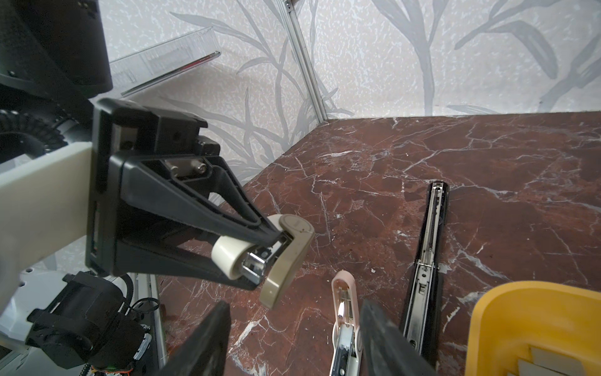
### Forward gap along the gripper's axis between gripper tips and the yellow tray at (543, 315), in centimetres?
4 cm

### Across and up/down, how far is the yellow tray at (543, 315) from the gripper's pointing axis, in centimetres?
20 cm to the right; 7 cm down

